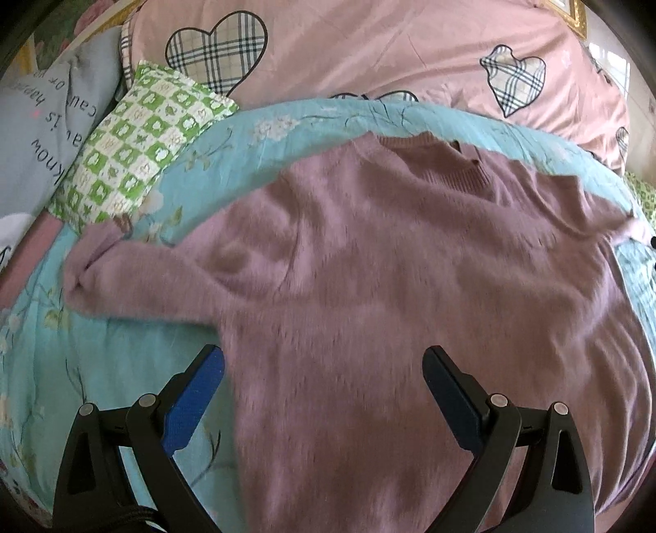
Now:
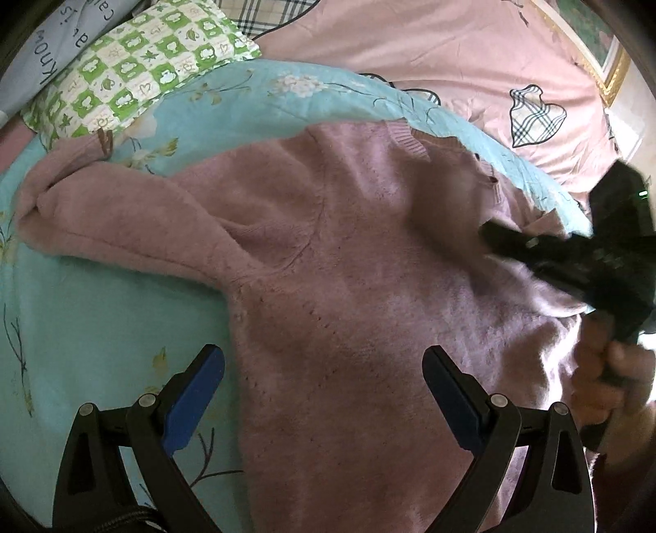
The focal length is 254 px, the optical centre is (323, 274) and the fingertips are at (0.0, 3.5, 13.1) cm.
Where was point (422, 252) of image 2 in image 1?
[401, 258]
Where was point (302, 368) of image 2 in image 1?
[280, 379]
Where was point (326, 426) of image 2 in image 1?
[302, 425]
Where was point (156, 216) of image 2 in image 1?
[165, 279]
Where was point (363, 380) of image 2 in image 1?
[333, 384]
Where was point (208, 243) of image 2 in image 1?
[201, 293]
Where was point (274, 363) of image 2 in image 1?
[256, 376]
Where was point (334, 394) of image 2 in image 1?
[308, 398]
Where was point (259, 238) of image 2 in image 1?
[244, 281]
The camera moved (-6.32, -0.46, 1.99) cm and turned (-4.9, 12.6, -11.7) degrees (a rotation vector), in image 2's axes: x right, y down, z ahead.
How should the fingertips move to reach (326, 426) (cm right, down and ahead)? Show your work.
In image 1: (302, 425)
Lens distortion: too large to triangulate
Depth ≈ 11.7 cm
Right of the camera ≈ 0.2 cm
Down from the camera ≈ 8.0 cm
From the fingertips = (right, down, depth) - fingertips = (0.2, 8.0, 11.7) - (0.0, 3.5, 13.1) = (0.2, 4.5, -1.4) cm
If I closed now, would that point be between the fingertips? no
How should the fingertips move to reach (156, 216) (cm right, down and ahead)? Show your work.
In image 1: (165, 279)
Lens distortion: too large to triangulate
Depth ≈ 13.1 cm
Right of the camera ≈ -10.5 cm
Down from the camera ≈ -3.6 cm
From the fingertips = (right, down, depth) - fingertips = (-10.5, -3.6, 13.1) - (0.0, 3.5, 13.1) = (-10.5, -7.1, 0.0) cm
If I closed now, would that point be between the fingertips? no
